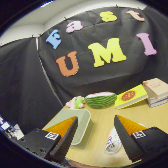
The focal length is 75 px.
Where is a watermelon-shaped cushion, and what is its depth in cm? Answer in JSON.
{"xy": [100, 99], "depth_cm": 60.6}
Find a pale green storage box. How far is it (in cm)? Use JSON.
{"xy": [83, 130], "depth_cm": 30.7}
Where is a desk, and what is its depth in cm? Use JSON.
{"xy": [153, 116], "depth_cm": 33.9}
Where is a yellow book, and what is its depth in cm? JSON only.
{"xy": [131, 96], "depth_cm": 54.6}
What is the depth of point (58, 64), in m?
0.933
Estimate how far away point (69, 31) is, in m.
0.703
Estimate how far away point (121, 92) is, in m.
0.843
